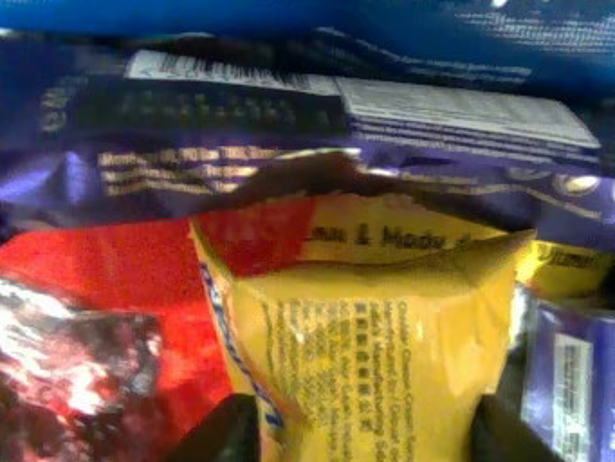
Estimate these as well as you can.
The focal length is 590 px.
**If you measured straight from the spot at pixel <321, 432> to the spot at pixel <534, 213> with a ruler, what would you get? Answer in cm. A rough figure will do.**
Roughly 5 cm in a straight line.

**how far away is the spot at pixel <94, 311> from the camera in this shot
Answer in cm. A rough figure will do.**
Its depth is about 11 cm.

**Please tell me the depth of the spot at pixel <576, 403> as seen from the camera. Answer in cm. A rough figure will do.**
The spot at pixel <576, 403> sits about 11 cm away.

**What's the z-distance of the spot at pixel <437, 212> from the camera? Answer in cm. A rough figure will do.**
11 cm or so.

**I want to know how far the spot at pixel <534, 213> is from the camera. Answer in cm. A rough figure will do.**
About 10 cm.

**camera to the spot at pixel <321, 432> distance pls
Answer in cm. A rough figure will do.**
9 cm, roughly.

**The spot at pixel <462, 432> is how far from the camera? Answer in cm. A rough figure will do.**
I'd estimate 9 cm.

